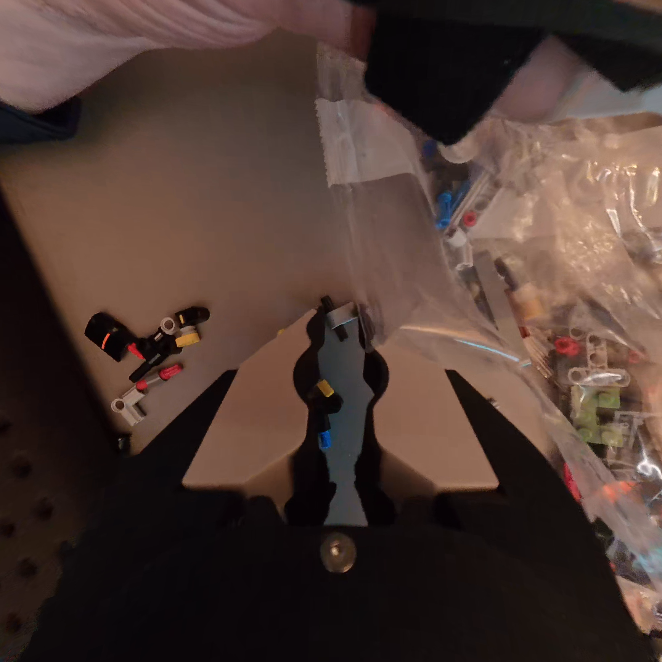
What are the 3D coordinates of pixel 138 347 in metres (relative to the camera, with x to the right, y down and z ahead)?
(-0.097, 0.008, 0.160)

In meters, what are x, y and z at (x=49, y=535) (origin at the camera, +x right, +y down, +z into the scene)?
(-0.131, 0.095, 0.146)

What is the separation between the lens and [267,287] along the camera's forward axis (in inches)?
6.32

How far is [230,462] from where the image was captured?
67 mm

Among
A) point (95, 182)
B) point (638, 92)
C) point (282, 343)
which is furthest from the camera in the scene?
point (95, 182)

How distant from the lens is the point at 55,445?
148 mm

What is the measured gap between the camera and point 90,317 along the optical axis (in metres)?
0.170

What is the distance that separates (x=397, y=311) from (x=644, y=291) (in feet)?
0.323

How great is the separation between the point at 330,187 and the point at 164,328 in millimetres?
110

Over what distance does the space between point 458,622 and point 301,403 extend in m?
0.053

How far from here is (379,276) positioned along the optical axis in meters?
0.153

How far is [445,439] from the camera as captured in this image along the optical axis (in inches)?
2.80

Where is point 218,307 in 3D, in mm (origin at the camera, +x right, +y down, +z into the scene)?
(-58, -12, 163)

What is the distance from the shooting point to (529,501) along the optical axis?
0.058 m

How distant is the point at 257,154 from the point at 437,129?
127mm

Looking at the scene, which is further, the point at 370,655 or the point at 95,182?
the point at 95,182

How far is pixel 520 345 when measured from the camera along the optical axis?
0.463ft

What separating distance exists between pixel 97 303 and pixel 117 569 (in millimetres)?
159

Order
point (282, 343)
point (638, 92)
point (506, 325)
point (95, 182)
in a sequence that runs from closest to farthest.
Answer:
point (638, 92)
point (282, 343)
point (506, 325)
point (95, 182)

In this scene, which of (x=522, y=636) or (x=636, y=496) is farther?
(x=636, y=496)

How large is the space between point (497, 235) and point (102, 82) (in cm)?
21.7

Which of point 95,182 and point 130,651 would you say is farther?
point 95,182

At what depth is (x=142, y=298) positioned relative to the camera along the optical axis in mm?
168
